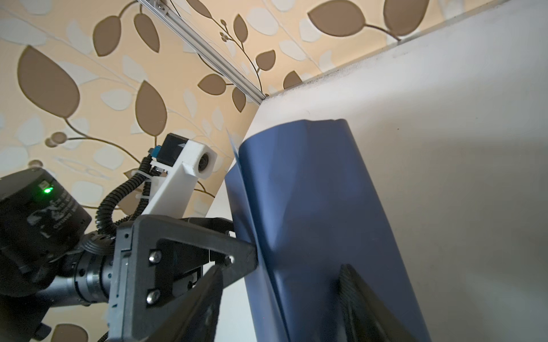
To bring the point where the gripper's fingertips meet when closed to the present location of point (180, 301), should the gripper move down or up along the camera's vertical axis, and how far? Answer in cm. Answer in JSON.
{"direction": "down", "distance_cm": 2.9}

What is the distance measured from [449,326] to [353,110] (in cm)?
29.1

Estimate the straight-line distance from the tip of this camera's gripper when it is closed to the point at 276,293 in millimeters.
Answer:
10

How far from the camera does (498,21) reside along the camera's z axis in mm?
235

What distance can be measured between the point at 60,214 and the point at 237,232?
138 millimetres

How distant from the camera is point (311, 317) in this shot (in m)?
0.091

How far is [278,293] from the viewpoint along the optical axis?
0.096m

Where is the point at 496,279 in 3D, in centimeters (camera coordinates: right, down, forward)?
(16.9, 8.4, 15.0)

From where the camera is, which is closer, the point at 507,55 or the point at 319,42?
the point at 507,55

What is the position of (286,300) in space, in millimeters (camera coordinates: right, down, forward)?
(3, 61, 94)

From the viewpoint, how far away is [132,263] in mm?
113

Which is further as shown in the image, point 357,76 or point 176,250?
point 357,76

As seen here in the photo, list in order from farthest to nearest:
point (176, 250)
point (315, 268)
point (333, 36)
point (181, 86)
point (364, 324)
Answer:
point (181, 86) > point (333, 36) > point (176, 250) > point (315, 268) > point (364, 324)

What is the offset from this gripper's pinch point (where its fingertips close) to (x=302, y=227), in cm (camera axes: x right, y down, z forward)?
(1.3, -1.9, 1.1)

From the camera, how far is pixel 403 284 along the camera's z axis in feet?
0.341

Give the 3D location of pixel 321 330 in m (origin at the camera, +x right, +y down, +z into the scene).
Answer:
(0.019, 0.073, 0.090)

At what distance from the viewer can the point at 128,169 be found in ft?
1.860

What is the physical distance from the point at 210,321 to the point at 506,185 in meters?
0.249

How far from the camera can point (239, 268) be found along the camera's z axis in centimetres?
12.4

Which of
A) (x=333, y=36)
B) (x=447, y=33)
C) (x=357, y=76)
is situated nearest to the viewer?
(x=447, y=33)

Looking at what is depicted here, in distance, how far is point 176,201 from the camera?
7.30 inches

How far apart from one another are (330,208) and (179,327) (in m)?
0.083

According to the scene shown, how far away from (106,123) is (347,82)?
0.643m

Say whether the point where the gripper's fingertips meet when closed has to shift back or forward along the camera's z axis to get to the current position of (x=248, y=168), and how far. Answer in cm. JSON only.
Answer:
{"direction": "forward", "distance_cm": 3.0}

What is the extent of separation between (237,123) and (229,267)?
0.685 meters

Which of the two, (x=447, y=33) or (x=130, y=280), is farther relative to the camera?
(x=447, y=33)

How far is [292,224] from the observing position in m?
0.106
